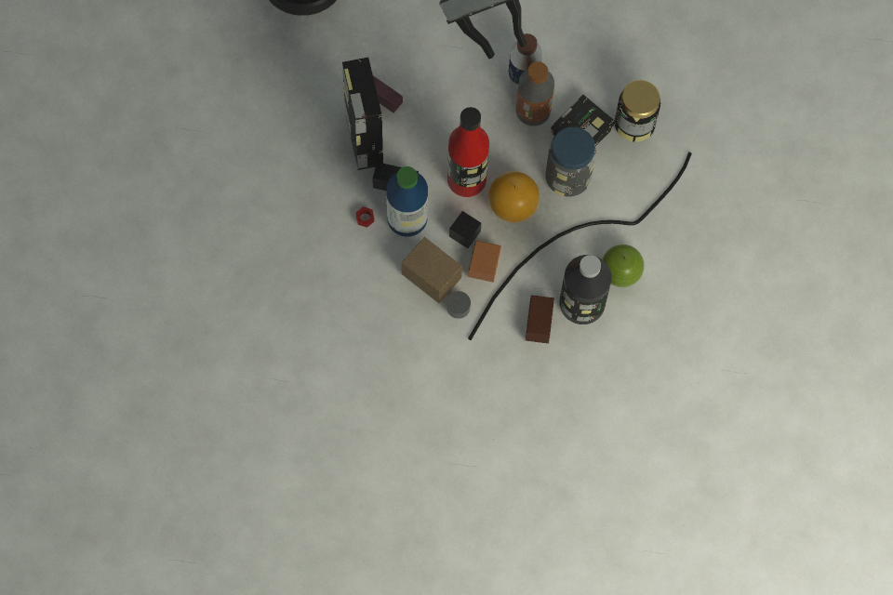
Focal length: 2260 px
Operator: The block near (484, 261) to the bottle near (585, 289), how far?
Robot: 0.19 meters
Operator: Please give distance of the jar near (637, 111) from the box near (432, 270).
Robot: 0.39 meters
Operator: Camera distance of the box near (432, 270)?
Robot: 3.34 meters
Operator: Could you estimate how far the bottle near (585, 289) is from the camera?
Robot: 3.25 meters
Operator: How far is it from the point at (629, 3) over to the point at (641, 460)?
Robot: 0.75 meters
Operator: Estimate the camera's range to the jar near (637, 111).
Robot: 3.38 meters
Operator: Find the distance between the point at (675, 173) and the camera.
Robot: 3.46 meters
